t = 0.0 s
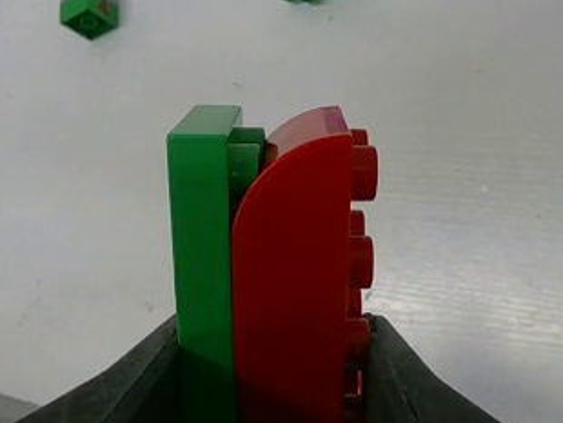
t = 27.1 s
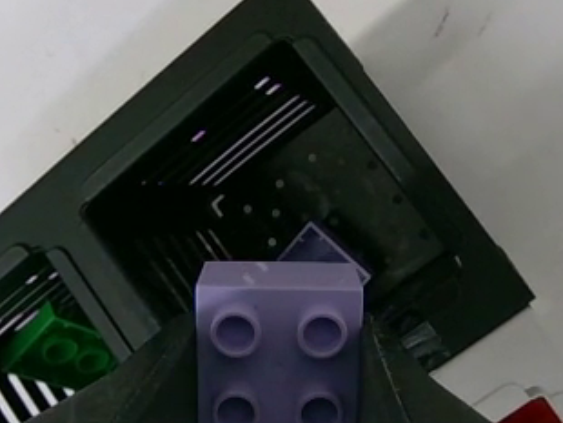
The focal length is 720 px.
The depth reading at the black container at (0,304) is 9.0 inches.
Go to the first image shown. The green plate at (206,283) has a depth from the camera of 4.7 inches.
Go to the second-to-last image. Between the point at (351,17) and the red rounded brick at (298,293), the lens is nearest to the red rounded brick at (298,293).
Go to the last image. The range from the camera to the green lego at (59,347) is 10.8 inches.
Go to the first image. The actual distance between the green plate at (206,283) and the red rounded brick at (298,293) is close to 0.6 inches.
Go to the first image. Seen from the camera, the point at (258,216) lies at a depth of 4.5 inches.
